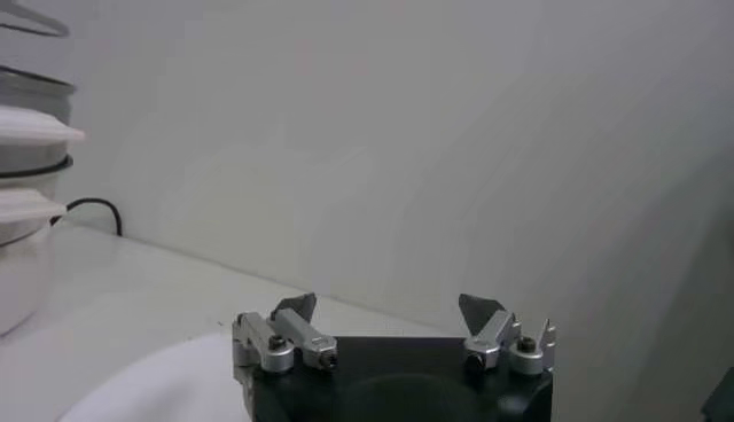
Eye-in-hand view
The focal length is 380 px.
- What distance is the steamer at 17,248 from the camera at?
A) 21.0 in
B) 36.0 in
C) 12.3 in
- C
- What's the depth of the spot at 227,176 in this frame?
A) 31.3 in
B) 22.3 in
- B
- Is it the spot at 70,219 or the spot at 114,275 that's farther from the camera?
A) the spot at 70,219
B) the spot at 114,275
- A
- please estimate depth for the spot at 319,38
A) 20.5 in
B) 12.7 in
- A
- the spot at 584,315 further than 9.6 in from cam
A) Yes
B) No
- A
